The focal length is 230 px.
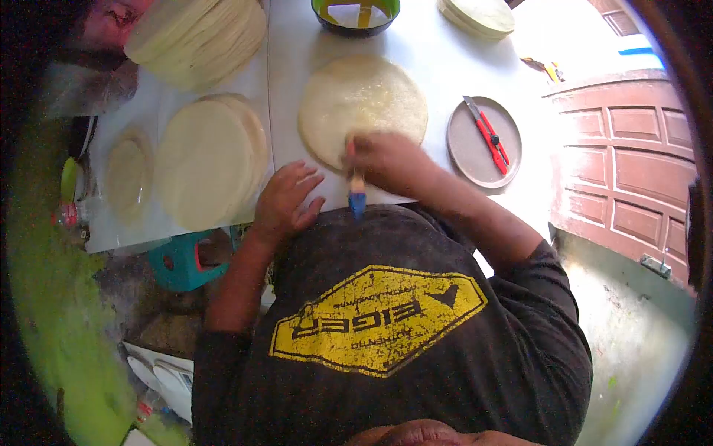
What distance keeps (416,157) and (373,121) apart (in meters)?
0.134

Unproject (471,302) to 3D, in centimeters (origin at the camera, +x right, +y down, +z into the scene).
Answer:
(12.2, 7.1, 21.3)

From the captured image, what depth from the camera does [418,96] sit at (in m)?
0.354

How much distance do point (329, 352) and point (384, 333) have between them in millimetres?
59

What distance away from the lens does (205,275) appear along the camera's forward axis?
0.341 metres

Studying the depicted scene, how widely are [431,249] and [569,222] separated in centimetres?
134.0

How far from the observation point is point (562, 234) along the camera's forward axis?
1.120 metres

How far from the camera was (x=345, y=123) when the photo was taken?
0.354 metres

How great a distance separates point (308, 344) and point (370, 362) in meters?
0.062

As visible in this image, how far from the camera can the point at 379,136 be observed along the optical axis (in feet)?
0.940

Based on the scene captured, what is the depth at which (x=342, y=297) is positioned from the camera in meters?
0.248

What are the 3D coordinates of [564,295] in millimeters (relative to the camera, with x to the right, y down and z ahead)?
(258, 75, 186)

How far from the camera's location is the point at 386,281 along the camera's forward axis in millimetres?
253

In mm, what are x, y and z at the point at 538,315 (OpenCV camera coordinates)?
(208, 92, 187)

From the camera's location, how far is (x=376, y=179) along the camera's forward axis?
30.6cm

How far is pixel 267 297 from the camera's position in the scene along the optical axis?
1.041ft
